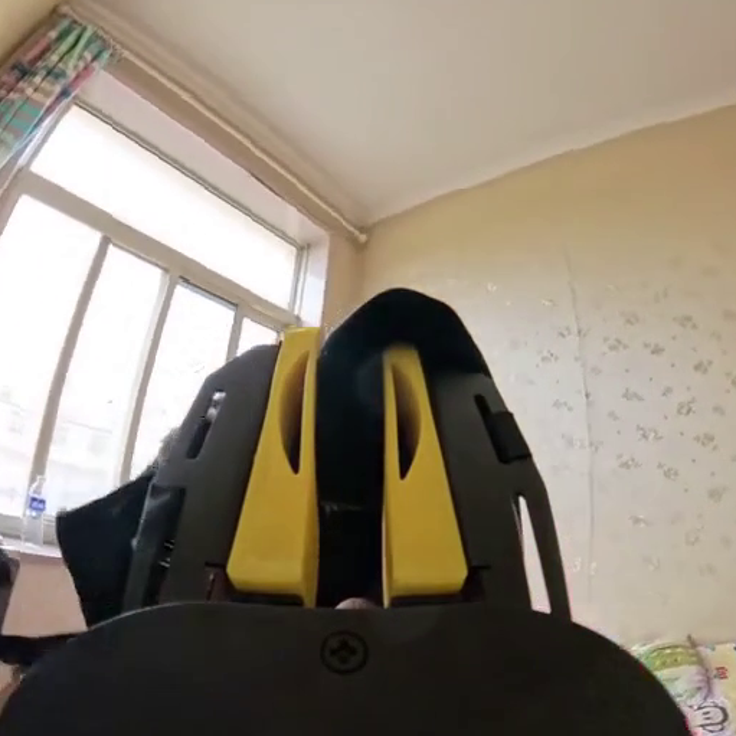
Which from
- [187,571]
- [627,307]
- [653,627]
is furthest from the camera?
[627,307]

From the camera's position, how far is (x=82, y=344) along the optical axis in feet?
4.29

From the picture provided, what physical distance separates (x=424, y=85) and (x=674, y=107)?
1.32 m

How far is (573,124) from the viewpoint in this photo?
1.70 metres

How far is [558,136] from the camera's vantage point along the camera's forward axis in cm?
178.1

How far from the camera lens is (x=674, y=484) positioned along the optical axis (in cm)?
120.4

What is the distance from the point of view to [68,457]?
1189mm

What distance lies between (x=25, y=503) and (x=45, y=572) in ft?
0.80

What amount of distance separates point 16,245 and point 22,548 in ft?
3.56

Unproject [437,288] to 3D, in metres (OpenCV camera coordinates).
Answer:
(0.354, -0.399, 2.033)

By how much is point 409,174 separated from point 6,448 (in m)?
2.28

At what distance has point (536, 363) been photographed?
165.4cm

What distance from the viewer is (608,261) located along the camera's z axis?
5.162 feet

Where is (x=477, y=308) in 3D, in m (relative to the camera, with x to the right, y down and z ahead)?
(0.522, -0.275, 1.885)

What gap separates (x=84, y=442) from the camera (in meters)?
1.25

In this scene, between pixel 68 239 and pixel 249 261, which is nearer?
pixel 68 239

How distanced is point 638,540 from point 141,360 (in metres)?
2.02

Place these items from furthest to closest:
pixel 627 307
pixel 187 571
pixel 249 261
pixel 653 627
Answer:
pixel 249 261 → pixel 627 307 → pixel 653 627 → pixel 187 571

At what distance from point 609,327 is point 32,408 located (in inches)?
87.06

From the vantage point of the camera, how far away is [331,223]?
2294mm

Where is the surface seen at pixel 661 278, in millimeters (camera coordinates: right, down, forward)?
(1228, -350, 1418)

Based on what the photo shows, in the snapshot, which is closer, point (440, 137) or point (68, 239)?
point (68, 239)

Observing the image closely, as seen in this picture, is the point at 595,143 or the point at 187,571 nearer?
the point at 187,571
